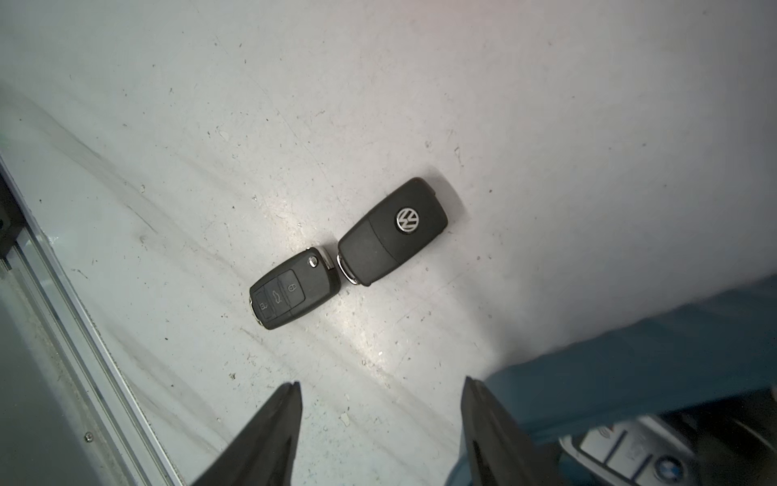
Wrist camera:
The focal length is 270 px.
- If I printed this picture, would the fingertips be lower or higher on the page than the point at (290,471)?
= higher
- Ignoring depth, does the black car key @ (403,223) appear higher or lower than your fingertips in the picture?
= higher
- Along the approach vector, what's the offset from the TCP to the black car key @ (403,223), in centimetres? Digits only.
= 7.3
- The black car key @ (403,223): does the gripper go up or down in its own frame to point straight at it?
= up
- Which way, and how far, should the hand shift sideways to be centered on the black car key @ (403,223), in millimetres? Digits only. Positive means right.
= 13
